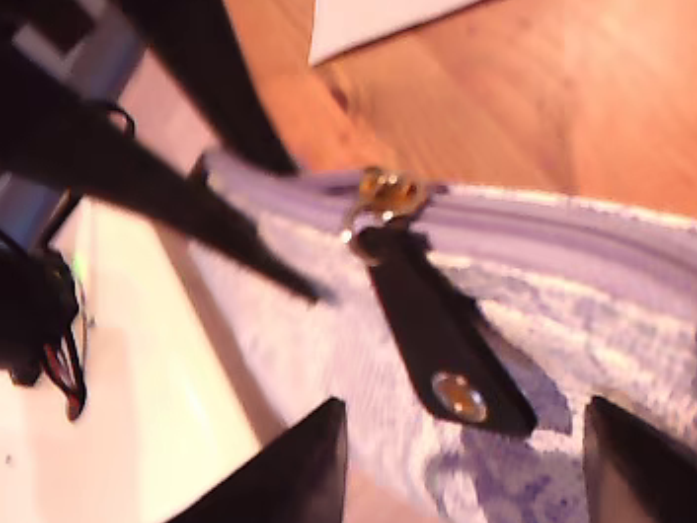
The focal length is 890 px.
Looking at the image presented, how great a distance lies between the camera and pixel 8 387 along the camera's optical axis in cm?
55.2

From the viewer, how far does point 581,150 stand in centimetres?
27.4

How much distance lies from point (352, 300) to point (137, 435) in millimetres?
306

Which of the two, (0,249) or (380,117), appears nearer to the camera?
(380,117)

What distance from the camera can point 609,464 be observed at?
0.11 m

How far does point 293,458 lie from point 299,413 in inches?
10.03

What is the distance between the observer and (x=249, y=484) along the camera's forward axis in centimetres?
10.3

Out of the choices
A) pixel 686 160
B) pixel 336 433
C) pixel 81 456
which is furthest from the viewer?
pixel 81 456

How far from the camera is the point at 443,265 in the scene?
4.87 inches

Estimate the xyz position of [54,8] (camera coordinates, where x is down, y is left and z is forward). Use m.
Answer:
(-0.047, 0.054, 0.172)

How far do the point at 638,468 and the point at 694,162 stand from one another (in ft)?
0.53

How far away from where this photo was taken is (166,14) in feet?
0.54

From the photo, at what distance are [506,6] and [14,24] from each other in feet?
0.62

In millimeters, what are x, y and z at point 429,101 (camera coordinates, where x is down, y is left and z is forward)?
(-60, -30, 335)

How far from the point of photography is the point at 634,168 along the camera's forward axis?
0.26 meters

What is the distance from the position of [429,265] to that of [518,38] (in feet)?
0.67

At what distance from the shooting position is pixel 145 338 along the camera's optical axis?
0.45m

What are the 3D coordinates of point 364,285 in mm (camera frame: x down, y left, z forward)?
(4, -2, 141)

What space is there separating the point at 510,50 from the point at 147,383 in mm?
236

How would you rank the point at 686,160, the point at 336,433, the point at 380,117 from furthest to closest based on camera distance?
the point at 380,117
the point at 686,160
the point at 336,433

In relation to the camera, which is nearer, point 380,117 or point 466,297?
point 466,297

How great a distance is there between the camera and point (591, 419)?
0.12m

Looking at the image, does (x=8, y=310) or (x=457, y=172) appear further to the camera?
(x=8, y=310)
